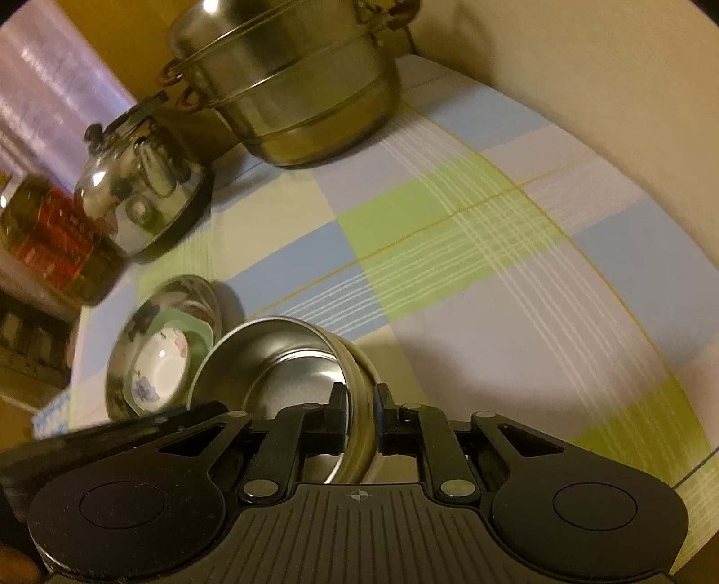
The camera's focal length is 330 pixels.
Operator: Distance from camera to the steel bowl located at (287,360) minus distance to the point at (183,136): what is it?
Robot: About -30.7 cm
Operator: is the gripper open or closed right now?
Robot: partly open, around a bowl's rim
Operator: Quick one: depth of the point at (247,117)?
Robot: About 35.9 cm
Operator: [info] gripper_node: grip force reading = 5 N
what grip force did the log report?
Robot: the log reported a grip force of 5 N.
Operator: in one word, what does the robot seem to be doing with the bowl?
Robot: grasping
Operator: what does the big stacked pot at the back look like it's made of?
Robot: shiny metal, probably stainless steel
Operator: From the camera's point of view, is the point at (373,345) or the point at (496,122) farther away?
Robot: The point at (496,122)
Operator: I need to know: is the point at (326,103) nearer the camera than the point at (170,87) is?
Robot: Yep
